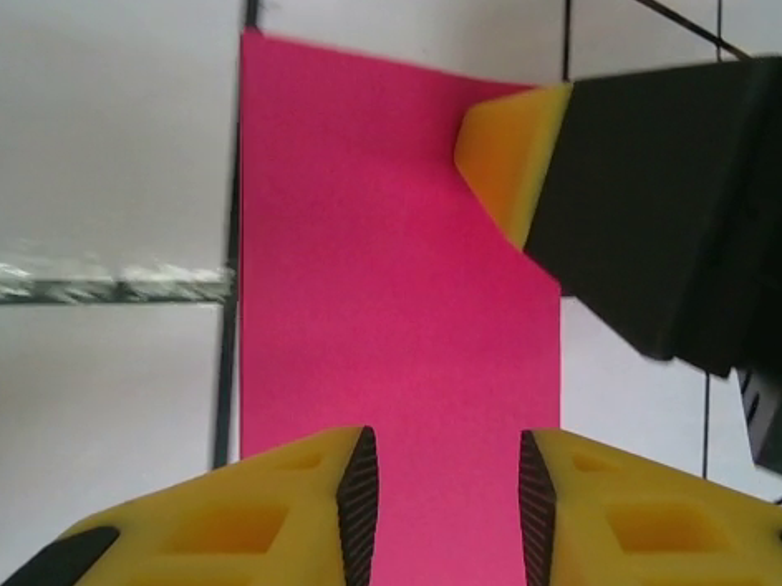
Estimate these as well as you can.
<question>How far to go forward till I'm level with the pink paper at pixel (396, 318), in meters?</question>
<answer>Around 0.057 m forward.</answer>
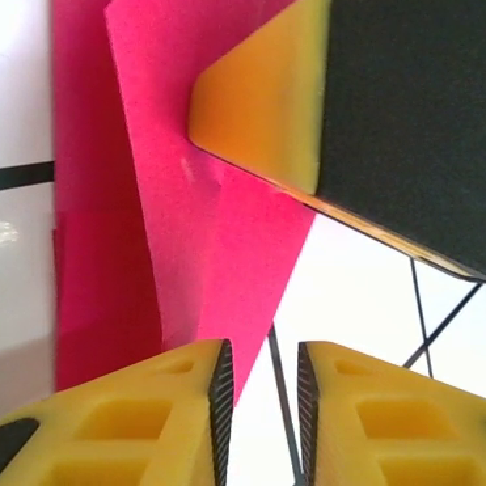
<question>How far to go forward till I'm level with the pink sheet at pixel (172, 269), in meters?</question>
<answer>Around 0.027 m forward.</answer>
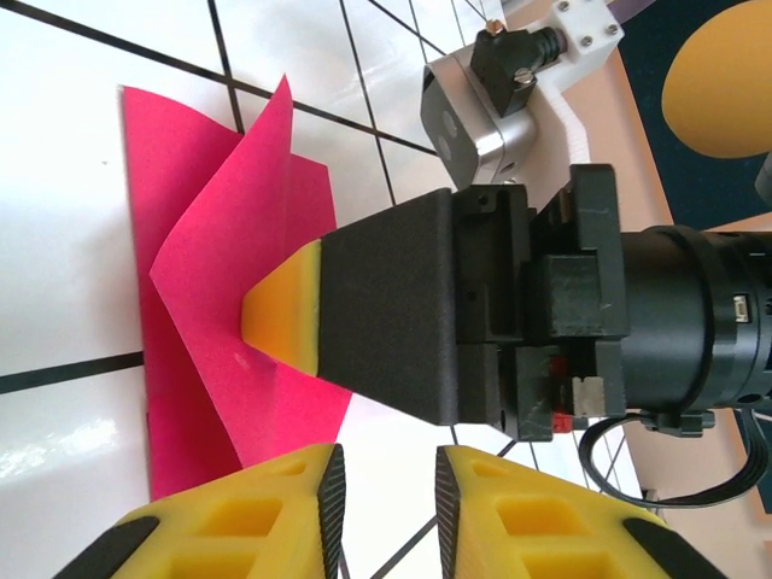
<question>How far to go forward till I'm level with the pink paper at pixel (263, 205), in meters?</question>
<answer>Around 0.098 m forward.</answer>
